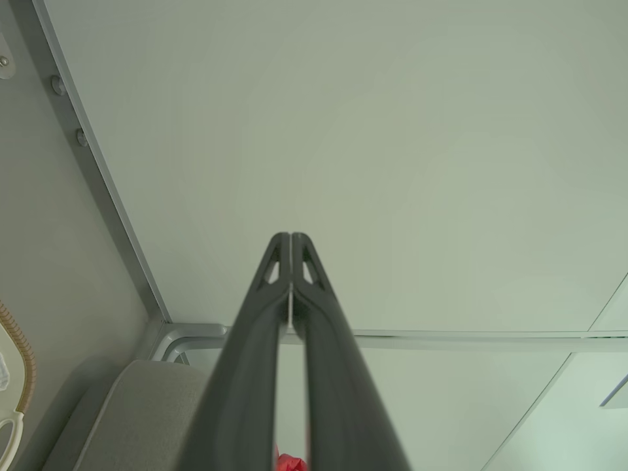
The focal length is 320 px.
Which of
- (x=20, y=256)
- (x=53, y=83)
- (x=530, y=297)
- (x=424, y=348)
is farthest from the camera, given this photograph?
(x=424, y=348)

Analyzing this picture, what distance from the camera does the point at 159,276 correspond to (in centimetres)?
77.2

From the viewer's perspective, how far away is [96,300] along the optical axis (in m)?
0.67

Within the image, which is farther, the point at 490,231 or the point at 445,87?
the point at 490,231

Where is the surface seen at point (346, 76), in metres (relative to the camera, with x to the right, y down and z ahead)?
(0.052, -0.254, 0.504)

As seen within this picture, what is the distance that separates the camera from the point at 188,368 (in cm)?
69.4

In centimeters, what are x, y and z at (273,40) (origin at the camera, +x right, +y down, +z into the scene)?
(-6.2, -30.2, 47.4)

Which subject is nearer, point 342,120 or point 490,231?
point 342,120

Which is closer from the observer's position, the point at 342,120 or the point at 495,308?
the point at 342,120

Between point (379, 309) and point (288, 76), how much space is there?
580 mm

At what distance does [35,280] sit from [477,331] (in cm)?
97.9

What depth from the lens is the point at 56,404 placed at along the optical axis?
55.7 centimetres

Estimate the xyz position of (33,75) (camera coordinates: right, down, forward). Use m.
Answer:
(-0.503, -0.289, 0.499)

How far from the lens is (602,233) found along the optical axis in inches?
25.53

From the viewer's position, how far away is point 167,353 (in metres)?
0.88

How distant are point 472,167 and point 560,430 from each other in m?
1.07

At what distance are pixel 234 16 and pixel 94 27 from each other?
0.23m

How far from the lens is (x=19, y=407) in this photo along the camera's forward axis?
1.159 feet

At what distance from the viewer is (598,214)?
623 millimetres

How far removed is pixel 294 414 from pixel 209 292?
0.58m

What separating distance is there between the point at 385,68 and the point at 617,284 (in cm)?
69.2

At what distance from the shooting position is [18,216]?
1.573 ft

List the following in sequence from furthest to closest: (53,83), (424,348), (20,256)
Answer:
(424,348) → (53,83) → (20,256)
